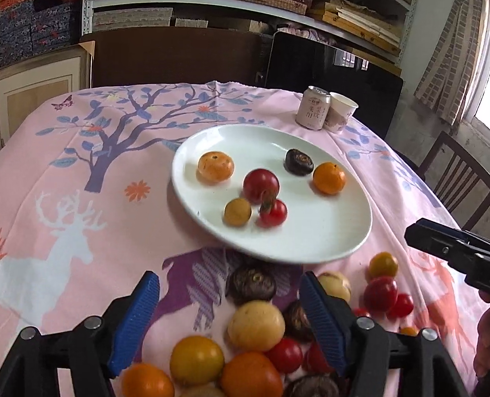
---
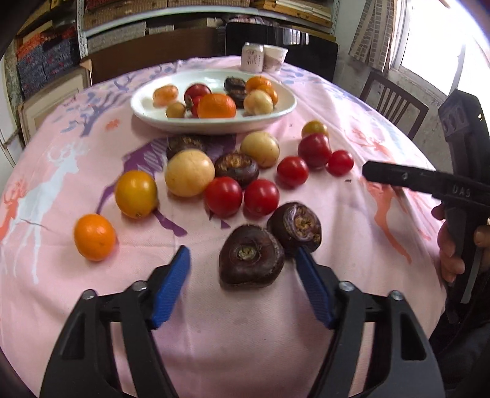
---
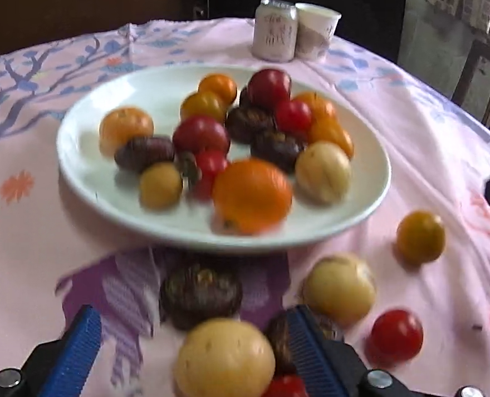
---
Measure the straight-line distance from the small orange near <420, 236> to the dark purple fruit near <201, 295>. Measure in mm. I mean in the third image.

149 mm

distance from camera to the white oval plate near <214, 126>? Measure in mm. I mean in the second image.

184 mm

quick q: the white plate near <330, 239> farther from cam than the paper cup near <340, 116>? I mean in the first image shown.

no

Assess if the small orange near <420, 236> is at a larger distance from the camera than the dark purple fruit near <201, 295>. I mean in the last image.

yes

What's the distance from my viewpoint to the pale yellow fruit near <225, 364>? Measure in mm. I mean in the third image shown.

123 mm

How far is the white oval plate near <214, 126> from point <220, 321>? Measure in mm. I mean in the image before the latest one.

175 mm

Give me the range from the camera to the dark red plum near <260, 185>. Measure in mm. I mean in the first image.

265 mm

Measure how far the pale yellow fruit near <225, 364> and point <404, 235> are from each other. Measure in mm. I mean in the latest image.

158 mm

